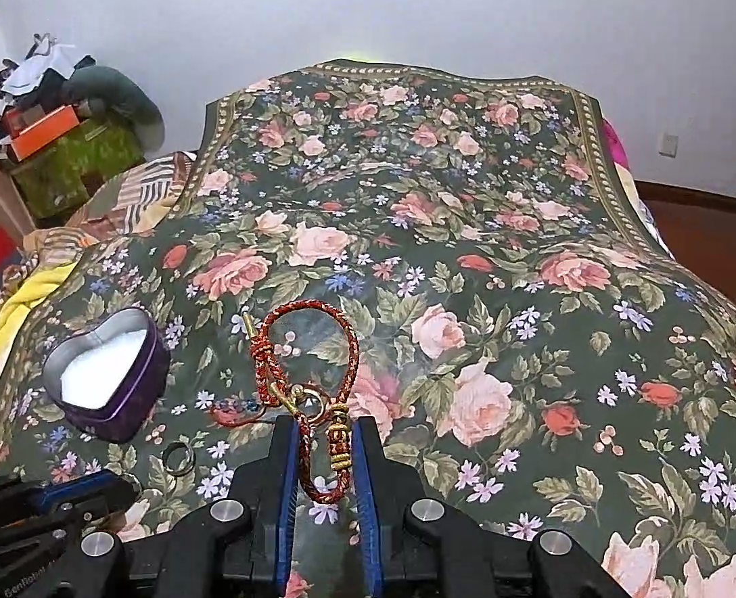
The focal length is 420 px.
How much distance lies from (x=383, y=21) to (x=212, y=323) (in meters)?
1.38

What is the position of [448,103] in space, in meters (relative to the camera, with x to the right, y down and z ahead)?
(0.149, -0.345, 0.676)

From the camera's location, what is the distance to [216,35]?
4.286 ft

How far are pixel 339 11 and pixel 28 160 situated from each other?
1333 millimetres

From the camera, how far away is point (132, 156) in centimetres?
158.5

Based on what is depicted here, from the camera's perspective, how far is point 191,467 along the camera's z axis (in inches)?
8.52

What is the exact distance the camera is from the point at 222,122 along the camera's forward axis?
68.5 centimetres

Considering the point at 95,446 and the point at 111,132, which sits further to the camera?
the point at 111,132

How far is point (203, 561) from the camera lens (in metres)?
0.06

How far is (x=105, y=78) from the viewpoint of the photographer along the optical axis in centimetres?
124.6

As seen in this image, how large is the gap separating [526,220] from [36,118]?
167.8 cm

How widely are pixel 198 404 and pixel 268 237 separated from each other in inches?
6.21

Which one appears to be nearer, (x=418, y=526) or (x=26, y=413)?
(x=418, y=526)

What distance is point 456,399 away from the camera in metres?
0.22

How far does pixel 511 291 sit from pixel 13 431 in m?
0.40

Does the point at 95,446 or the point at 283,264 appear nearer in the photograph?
the point at 95,446

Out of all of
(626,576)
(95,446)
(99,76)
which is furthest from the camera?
(99,76)

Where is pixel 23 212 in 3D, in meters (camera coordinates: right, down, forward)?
(-1.497, -0.421, 1.355)

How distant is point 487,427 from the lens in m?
0.20

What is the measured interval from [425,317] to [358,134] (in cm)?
50.1

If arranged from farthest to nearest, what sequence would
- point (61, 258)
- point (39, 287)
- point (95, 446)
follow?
1. point (61, 258)
2. point (39, 287)
3. point (95, 446)

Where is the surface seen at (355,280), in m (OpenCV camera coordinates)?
(-0.009, -0.013, 0.292)

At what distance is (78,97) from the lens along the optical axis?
3.943 ft
